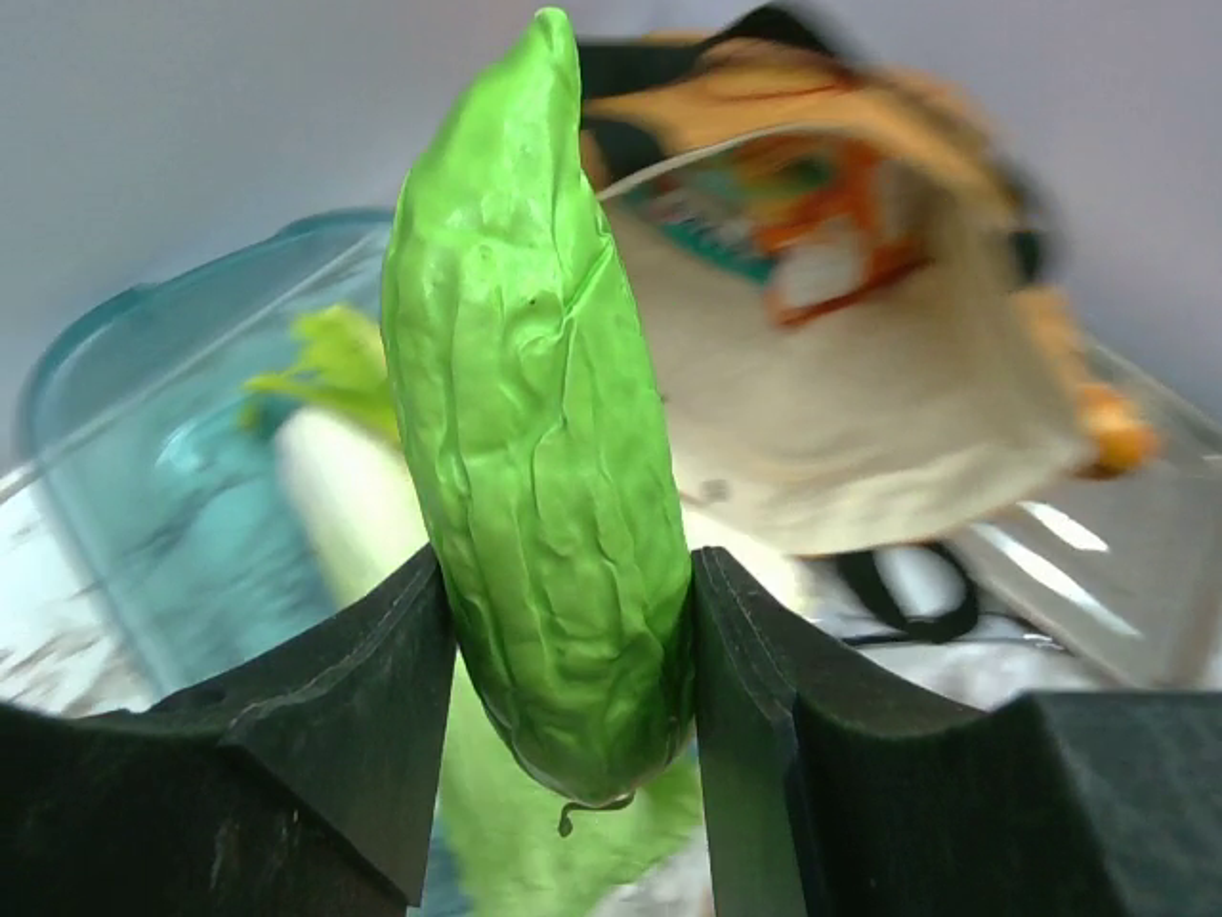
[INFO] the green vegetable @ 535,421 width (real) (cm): 4
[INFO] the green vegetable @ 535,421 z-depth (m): 0.11
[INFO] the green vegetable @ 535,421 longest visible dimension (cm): 12
